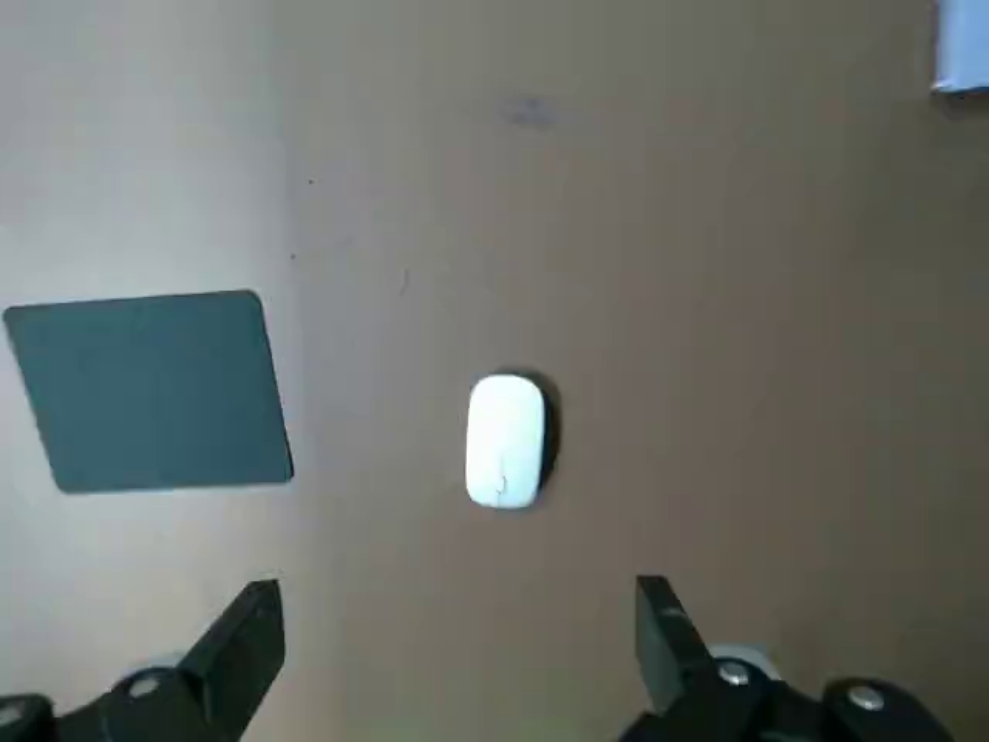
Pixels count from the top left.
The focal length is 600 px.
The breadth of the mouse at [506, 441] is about 0.058 m.
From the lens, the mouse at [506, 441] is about 0.456 m away.
